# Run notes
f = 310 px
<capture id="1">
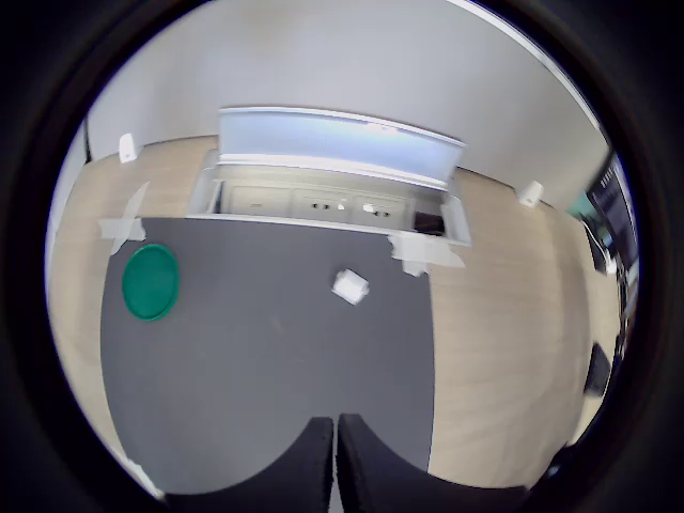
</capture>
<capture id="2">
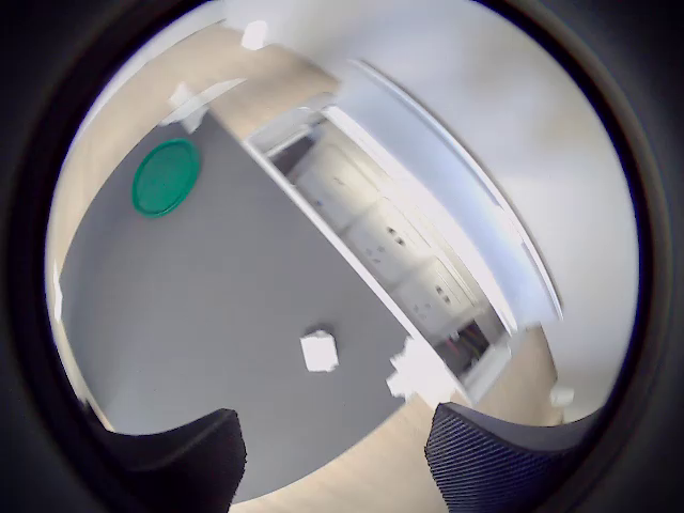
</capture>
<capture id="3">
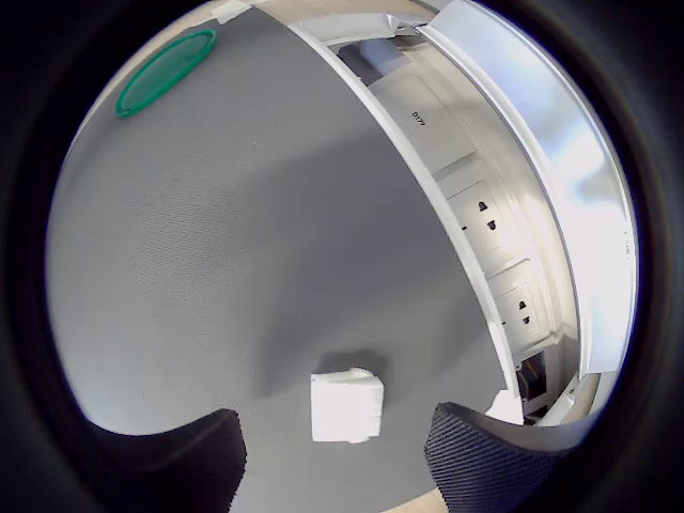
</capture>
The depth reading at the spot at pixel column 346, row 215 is 10.5 centimeters.
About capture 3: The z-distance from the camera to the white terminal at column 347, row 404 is 9.1 centimeters.
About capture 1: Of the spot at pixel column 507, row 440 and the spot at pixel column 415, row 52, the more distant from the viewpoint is the spot at pixel column 507, row 440.
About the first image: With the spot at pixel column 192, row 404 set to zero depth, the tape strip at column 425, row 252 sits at 12.1 centimeters.
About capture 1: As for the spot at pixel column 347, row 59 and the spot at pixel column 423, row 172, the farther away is the spot at pixel column 423, row 172.
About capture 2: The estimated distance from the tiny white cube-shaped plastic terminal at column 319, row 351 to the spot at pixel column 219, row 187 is 16.1 centimeters.
